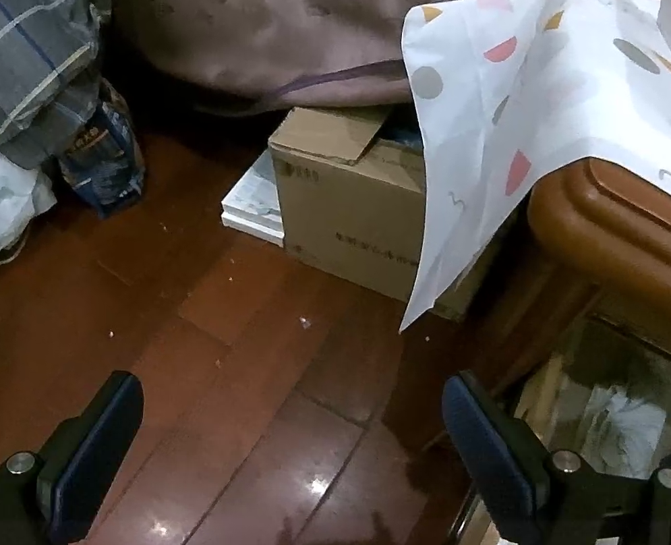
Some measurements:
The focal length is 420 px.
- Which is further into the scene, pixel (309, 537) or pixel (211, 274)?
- Pixel (211, 274), it's more distant.
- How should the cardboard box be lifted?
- Support it from underneath with both hands rather than pulling on its flaps.
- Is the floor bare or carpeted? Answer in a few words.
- Bare, with no carpet
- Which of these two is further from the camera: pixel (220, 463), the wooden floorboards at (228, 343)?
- The wooden floorboards at (228, 343) is farther.
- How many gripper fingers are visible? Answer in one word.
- Two
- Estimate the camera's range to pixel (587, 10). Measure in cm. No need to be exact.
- The camera is 19 centimeters from pixel (587, 10).
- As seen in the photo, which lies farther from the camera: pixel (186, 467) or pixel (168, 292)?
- Pixel (168, 292), I'd say.
